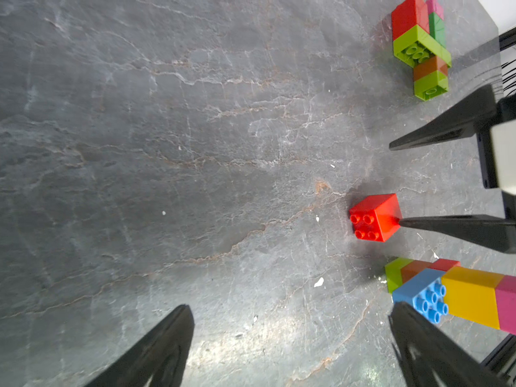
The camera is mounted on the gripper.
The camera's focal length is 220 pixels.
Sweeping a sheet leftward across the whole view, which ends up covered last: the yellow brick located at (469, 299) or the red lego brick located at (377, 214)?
the red lego brick
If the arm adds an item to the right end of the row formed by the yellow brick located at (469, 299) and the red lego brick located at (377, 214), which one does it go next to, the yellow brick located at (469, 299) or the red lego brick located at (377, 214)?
the yellow brick
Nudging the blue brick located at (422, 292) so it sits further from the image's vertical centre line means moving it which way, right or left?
right
